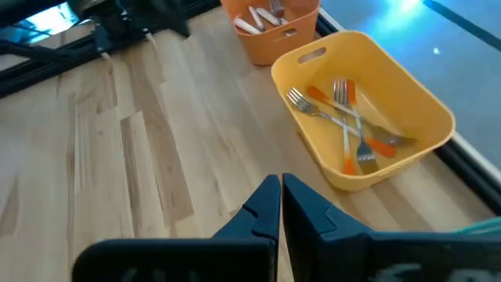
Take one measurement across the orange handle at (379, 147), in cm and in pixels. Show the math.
Real size ≈ 3.9 cm
Edges: (366, 141), (394, 154)
Size in the image = √((394 − 366)² + (154 − 141)²) = 31 px
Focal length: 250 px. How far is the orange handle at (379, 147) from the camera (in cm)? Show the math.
Depth = focal length × real size ÷ size in the image = 250 × 3.9 ÷ 31 = 31.5 cm
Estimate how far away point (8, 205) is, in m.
0.406
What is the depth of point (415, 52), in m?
1.529
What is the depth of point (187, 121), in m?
0.432
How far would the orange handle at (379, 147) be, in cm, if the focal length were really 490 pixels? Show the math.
Depth = focal length × real size ÷ size in the image = 490 × 3.9 ÷ 31 = 61.6 cm
